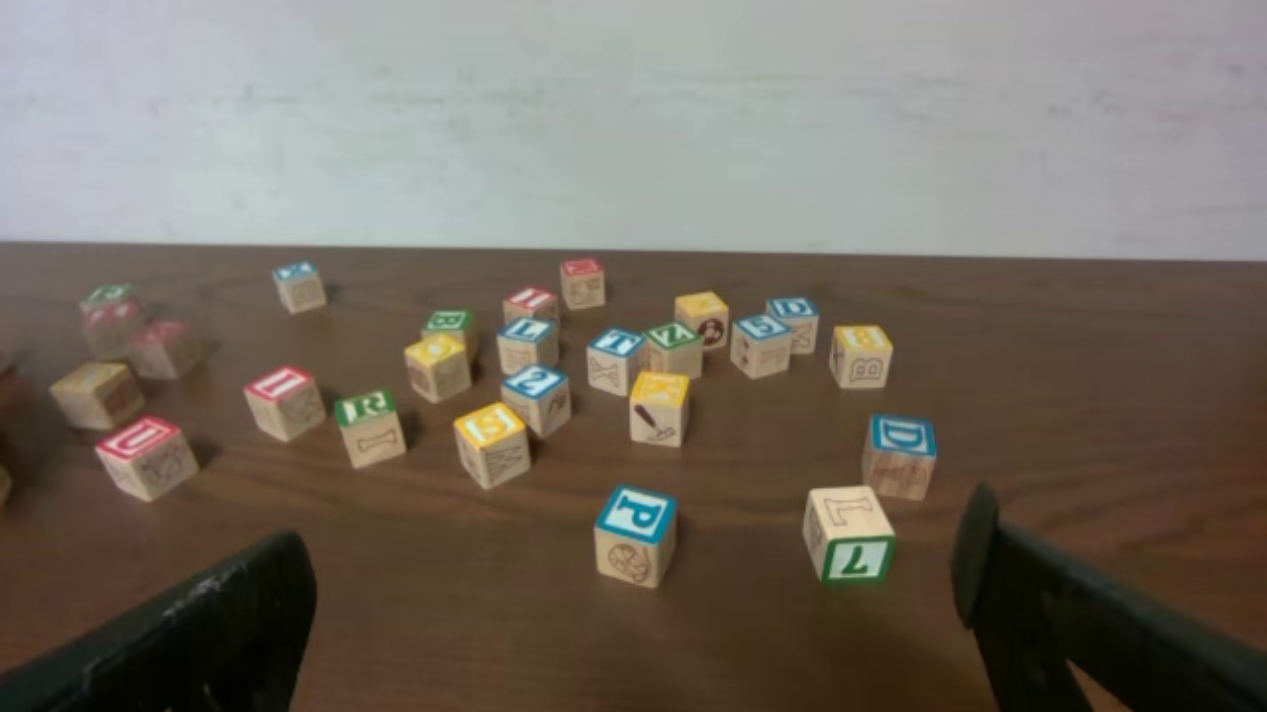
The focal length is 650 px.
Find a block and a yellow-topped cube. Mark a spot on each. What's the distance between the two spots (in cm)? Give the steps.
Block: at (636, 527), depth ≈ 28.5 cm
Yellow-topped cube: at (662, 388), depth ≈ 37.1 cm
Difference across the image ≈ 5.9 cm
Depth difference = 37.1 − 28.5 = 8.6 cm
Distance = √(difference across the image² + depth difference²) = √(5.9² + 8.6²) = 10.4 cm
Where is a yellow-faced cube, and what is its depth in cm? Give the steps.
Location: (489, 432)
Edge pixels: (479, 409), (507, 479)
Size in pixels = √((507 − 479)² + (479 − 409)²) = 75 px
Physical size ≈ 4.1 cm
Depth = focal length × physical size / size in pixels = 650 × 4.1 / 75 = 35.5 cm
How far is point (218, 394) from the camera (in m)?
0.436
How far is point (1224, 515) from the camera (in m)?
0.323
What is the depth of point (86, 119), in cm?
60.8
